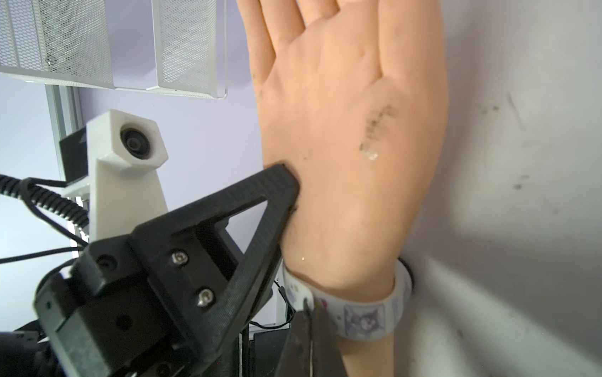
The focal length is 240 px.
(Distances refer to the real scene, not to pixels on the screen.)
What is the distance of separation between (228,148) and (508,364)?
516mm

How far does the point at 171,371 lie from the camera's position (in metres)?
0.10

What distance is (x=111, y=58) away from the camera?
43.2 cm

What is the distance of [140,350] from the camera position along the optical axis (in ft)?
0.31

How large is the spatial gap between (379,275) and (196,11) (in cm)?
39.7

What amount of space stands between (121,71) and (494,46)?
1.822 ft

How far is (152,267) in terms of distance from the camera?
107mm

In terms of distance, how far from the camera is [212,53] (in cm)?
36.2

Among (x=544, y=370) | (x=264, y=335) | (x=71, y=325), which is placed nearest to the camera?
(x=544, y=370)

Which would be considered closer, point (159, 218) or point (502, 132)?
point (502, 132)

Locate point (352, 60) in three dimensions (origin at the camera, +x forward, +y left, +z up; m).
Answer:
(0.072, -0.016, 0.036)

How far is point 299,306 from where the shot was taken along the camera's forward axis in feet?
0.34

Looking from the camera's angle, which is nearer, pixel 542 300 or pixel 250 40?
pixel 542 300

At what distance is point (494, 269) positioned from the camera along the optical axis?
7.2 centimetres

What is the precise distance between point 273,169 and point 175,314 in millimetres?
71

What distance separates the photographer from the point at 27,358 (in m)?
0.13

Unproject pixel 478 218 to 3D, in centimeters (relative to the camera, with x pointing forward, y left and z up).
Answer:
(7.7, -5.9, -0.9)

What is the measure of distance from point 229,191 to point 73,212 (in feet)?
0.36

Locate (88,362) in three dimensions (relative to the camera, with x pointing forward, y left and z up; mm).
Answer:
(89, 76, -58)

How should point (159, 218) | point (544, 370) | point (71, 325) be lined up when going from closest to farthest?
point (544, 370) → point (71, 325) → point (159, 218)

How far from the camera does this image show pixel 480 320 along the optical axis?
0.08 meters

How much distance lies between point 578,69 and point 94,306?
162mm

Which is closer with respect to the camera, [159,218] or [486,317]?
[486,317]
